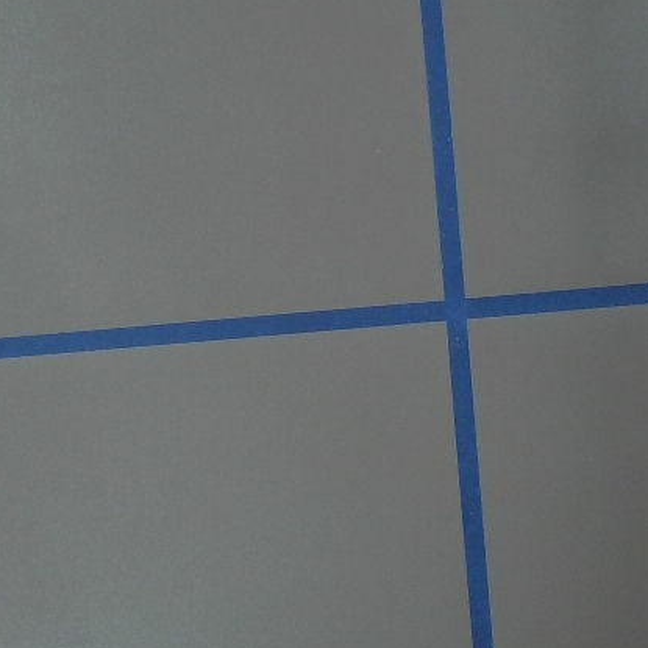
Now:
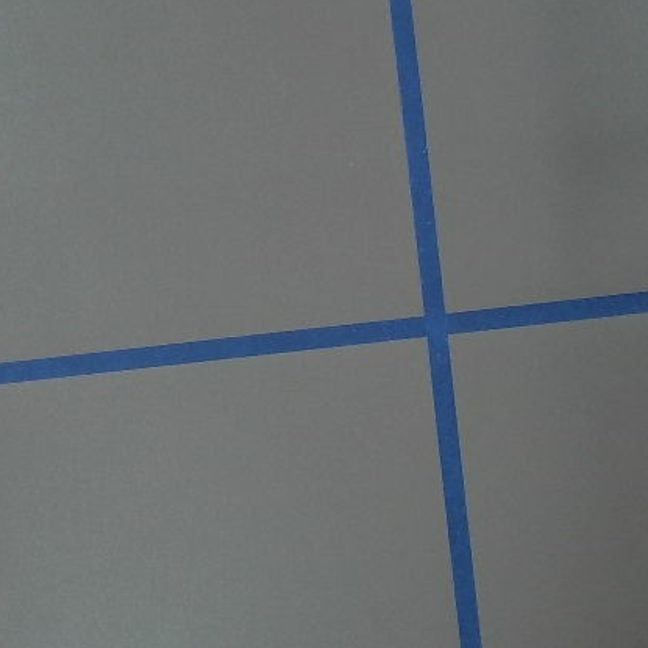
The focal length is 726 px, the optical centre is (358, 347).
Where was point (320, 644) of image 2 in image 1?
[334, 617]
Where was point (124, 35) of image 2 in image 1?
[159, 18]
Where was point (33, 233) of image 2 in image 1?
[65, 209]
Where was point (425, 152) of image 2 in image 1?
[450, 140]
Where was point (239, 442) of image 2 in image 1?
[260, 418]
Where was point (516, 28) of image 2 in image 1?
[541, 22]
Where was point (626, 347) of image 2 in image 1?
[640, 336]
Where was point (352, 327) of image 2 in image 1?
[373, 309]
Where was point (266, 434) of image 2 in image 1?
[286, 411]
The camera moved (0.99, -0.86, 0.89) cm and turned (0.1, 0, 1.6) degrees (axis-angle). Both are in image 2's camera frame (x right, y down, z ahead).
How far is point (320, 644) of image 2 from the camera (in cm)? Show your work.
Match in image 1: (334, 617)
Lens distortion: small
Corrected for the turn = (334, 617) rotated by (-0.1, 0, -1.6) degrees = (342, 619)
Disparity in y = 619 - 644 = -25 px
Pixels from centre = 619 - 347 = 272 px
Depth = (focal length × move down - pixels from centre × move ahead) / disparity = (726 × (-0.86) - 272 × 0.89) / (-25) = (-624.36 - 242.08) / (-25) = -866.44 / (-25) = 34.7 cm
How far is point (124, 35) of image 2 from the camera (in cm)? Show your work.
Match in image 1: (159, 18)
Lens distortion: small
Corrected for the turn = (159, 18) rotated by (-0.1, 0, -1.6) degrees = (150, 25)
Disparity in x = 150 - 124 = 26 px
Pixels from centre = 150 - 358 = -208 px
Depth = (focal length × move right - pixels from centre × move ahead) / disparity = (726 × 0.99 - (-208) × 0.89) / 26 = (718.74 - (-185.12)) / 26 = 903.86 / 26 = 34.8 cm
